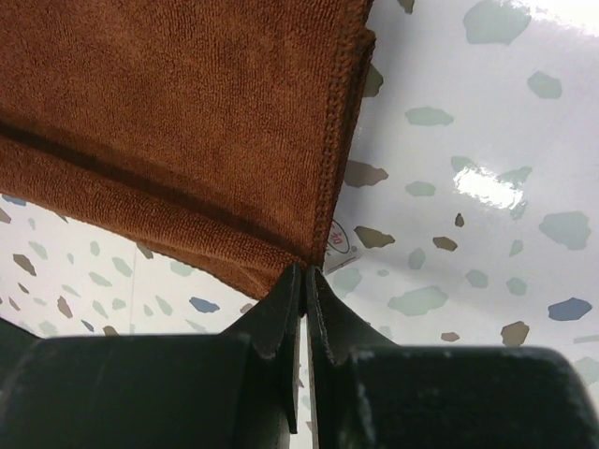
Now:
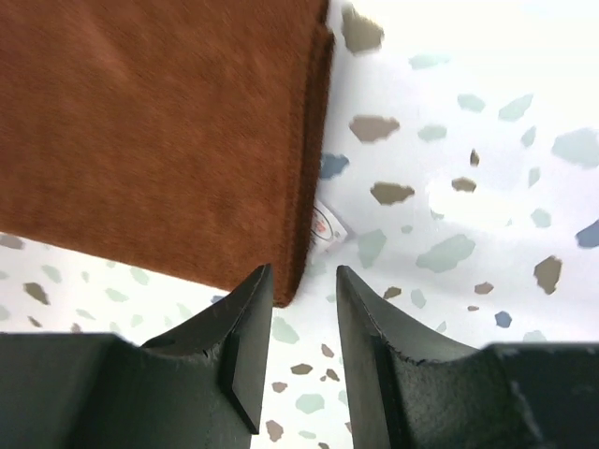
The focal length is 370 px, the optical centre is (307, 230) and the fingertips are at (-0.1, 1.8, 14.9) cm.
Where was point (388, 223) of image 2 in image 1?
[365, 264]
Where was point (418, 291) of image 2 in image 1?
[387, 328]
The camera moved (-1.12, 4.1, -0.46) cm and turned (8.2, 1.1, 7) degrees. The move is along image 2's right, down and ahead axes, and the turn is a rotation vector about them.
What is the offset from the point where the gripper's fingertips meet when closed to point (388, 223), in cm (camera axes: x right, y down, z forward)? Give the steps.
Match in image 1: (365, 264)
Lens distortion: small
Corrected for the turn = (365, 264) rotated by (-8.2, -1.1, -7) degrees = (366, 311)
Disparity in y = 311 - 223 = 88 px
Pixels from centre = 311 - 230 = 81 px
Depth = (focal length * move down - pixels from centre * move ahead) / disparity = (370 * 4.1 - 81 * (-0.46)) / 88 = (1517 - (-37.26)) / 88 = 1554.26 / 88 = 17.7 cm
Right of the camera = (x - centre x) * depth / focal length = (388 - 307) * 17.7 / 370 = 3.9 cm
Down from the camera = (y - centre y) * depth / focal length = (223 - 230) * 17.7 / 370 = -0.3 cm
From the fingertips = (right, down, depth) - fingertips = (3.9, -0.3, 17.7) - (-0.1, 1.8, 14.9) = (4.0, -2.1, 2.8) cm
Between the fingers? no
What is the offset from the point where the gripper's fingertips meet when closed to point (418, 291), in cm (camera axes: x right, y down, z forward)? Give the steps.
Match in image 1: (387, 328)
Lens distortion: small
Corrected for the turn = (387, 328) rotated by (-8.2, -1.1, -7) degrees = (398, 376)
Disparity in y = 376 - 291 = 85 px
Pixels from centre = 376 - 230 = 146 px
Depth = (focal length * move down - pixels from centre * move ahead) / disparity = (370 * 4.1 - 146 * (-0.46)) / 85 = (1517 - (-67.16)) / 85 = 1584.16 / 85 = 18.6 cm
Right of the camera = (x - centre x) * depth / focal length = (418 - 307) * 18.6 / 370 = 5.6 cm
Down from the camera = (y - centre y) * depth / focal length = (291 - 230) * 18.6 / 370 = 3.1 cm
From the fingertips = (right, down, depth) - fingertips = (5.6, 3.1, 18.6) - (-0.1, 1.8, 14.9) = (5.7, 1.3, 3.7) cm
Between the fingers? no
